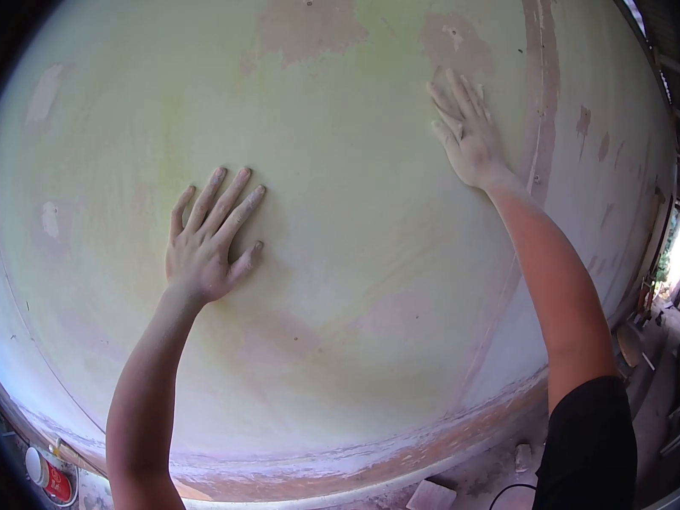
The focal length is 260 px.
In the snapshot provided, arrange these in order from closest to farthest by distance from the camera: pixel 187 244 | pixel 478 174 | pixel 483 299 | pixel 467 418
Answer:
pixel 187 244 → pixel 478 174 → pixel 483 299 → pixel 467 418

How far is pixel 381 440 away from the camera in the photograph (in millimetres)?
701

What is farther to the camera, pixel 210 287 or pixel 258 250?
pixel 258 250

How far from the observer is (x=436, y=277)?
441mm

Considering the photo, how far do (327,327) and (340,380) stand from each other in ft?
0.50

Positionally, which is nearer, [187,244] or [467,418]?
[187,244]

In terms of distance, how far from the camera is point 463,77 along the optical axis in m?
0.29

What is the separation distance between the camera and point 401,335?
482 millimetres

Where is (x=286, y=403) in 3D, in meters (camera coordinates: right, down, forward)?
(-0.123, 0.315, 0.489)

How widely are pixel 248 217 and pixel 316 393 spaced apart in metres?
0.39

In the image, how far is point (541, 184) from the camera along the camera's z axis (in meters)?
0.41

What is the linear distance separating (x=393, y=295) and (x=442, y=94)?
33.0cm

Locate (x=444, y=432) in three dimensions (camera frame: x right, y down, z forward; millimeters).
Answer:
(422, 748, 846)

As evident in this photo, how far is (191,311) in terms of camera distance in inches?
11.41

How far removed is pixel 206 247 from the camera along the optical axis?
29.1 cm

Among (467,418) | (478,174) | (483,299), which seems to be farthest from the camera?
(467,418)

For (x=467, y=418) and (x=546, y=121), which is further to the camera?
(x=467, y=418)

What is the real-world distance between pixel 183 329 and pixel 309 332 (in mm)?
212

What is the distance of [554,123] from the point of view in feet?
1.19

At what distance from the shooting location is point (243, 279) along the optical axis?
333 millimetres

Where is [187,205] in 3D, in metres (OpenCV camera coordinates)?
(-0.195, -0.064, 0.288)

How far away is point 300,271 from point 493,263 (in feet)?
1.23

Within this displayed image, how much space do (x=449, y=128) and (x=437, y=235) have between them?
17.3 centimetres
